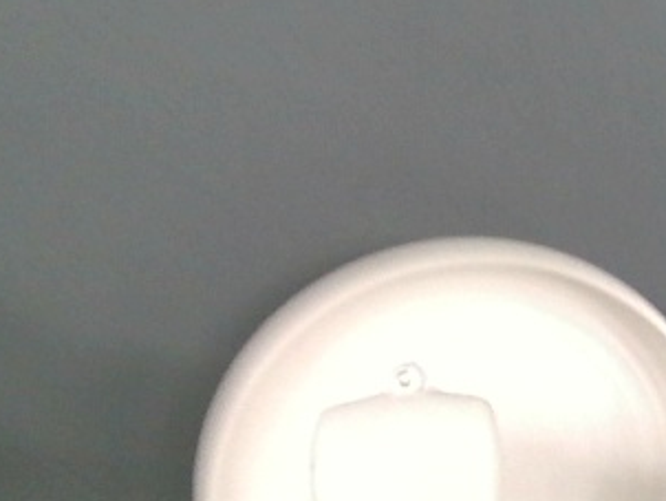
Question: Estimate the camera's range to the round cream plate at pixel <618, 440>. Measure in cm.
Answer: 31.7

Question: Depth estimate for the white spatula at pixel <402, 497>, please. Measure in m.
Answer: 0.136

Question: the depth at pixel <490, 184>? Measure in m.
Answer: 0.313

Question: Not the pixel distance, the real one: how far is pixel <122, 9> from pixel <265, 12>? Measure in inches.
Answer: 1.9

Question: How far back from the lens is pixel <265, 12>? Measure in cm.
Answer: 31.0

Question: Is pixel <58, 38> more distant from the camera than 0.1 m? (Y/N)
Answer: Y.

